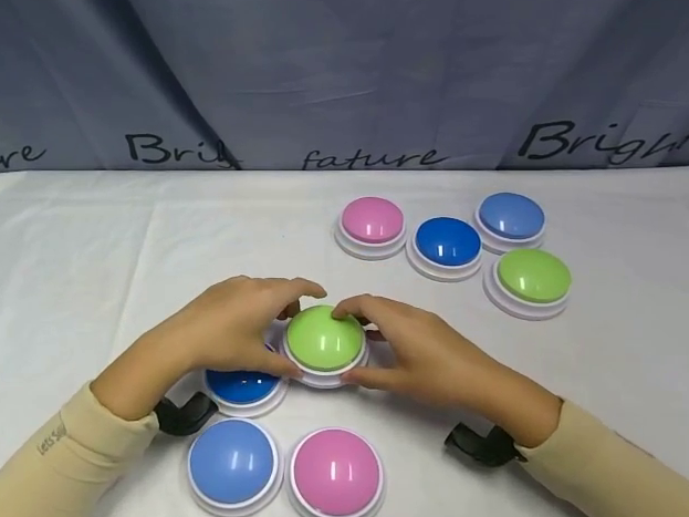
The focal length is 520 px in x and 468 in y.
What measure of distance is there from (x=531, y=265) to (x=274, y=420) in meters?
0.33

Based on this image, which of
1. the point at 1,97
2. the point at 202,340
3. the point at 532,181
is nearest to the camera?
the point at 202,340

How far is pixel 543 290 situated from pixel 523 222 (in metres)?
0.10

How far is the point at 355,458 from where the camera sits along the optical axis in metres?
0.48

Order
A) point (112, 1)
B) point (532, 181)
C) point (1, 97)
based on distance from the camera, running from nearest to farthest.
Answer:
point (112, 1) < point (1, 97) < point (532, 181)

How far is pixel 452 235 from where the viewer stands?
638 millimetres

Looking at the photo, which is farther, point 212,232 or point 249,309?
point 212,232

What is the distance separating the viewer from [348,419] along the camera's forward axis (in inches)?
19.86

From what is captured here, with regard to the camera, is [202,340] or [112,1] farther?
[112,1]

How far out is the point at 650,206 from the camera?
0.69 metres

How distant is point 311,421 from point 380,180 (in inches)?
13.93

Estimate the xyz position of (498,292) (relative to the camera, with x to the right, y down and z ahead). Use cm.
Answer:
(16.3, 3.9, 59.6)

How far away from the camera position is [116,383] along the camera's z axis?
400 mm

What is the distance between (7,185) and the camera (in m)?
0.66

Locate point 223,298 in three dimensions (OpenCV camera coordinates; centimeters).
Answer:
(-10.2, 3.8, 44.2)

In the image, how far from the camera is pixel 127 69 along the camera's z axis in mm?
538

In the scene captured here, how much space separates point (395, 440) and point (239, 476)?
5.70 inches

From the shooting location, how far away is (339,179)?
70.3 cm

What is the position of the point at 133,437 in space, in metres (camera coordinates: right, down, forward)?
(-0.164, 0.154, 0.403)

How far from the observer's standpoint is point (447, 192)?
68.0cm

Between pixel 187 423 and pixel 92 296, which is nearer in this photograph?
pixel 187 423

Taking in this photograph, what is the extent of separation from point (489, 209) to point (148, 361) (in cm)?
43.4

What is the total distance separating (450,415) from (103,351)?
13.89 inches
